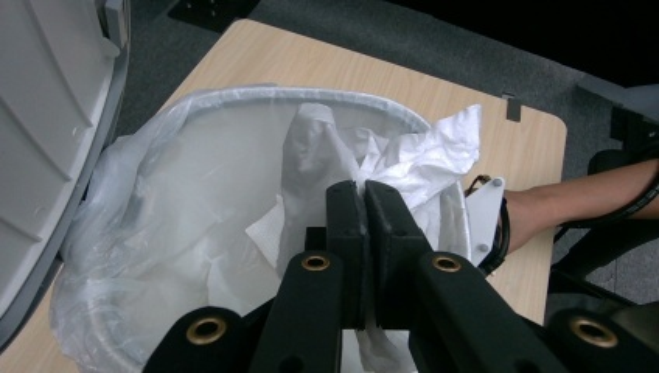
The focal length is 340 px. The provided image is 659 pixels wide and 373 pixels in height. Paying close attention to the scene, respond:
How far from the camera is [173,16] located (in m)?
1.550

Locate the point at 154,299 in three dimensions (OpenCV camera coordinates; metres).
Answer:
(-0.112, 0.072, 0.214)

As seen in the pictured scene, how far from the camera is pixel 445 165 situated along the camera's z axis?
138 mm

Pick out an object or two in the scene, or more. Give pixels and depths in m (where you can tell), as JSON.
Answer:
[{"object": "clear plastic bag", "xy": [157, 233]}, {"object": "crumpled white tissue", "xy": [435, 163], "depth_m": 0.136}]

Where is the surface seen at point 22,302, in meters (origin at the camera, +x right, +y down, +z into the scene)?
(-0.129, 0.048, 0.141)

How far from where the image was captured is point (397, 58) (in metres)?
1.461

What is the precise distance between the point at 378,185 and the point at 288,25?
63.68 inches

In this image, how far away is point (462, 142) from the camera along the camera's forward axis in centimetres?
14.5

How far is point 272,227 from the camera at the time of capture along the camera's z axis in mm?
310

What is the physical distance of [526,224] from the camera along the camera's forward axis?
1.194 feet

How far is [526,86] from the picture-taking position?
4.615ft

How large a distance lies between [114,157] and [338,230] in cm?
16.7

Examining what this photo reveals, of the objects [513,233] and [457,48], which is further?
[457,48]

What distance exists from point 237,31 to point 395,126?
0.485 meters

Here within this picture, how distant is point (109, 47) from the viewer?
0.594ft

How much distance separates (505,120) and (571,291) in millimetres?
299

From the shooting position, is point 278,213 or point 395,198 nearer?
point 395,198

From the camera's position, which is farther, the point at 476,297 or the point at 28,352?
the point at 28,352
